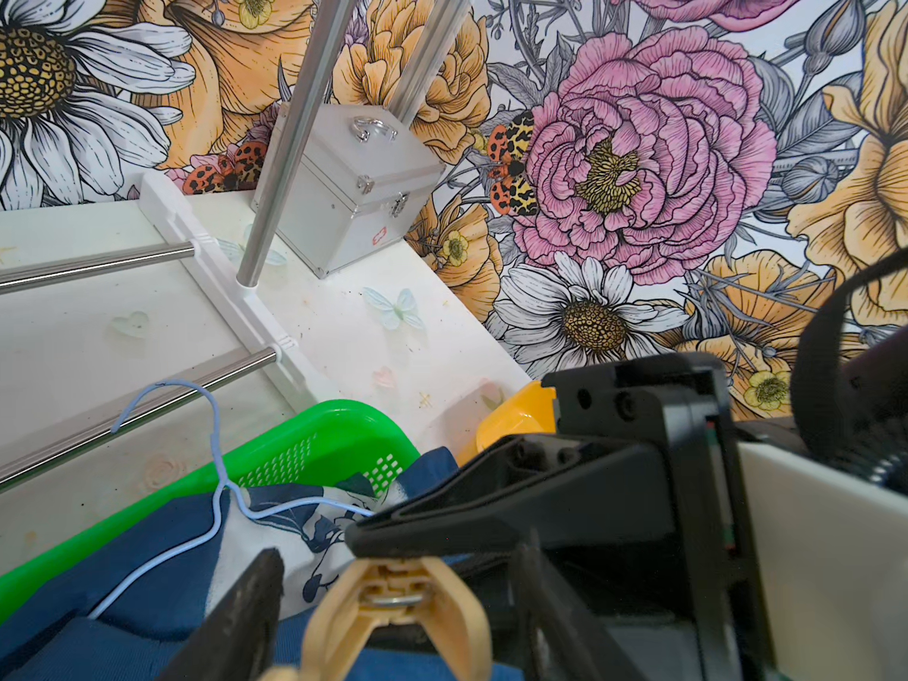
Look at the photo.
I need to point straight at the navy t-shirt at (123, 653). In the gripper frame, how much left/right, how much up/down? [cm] The alignment correction needed for the navy t-shirt at (123, 653) in gripper coordinates is 12.9 cm to the left and 11.4 cm down.
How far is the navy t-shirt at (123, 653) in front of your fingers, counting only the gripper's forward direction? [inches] 1.7 in more.
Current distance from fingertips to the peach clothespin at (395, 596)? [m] approx 0.009 m
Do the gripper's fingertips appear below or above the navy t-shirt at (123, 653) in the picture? In the picture, the gripper's fingertips are above the navy t-shirt at (123, 653).
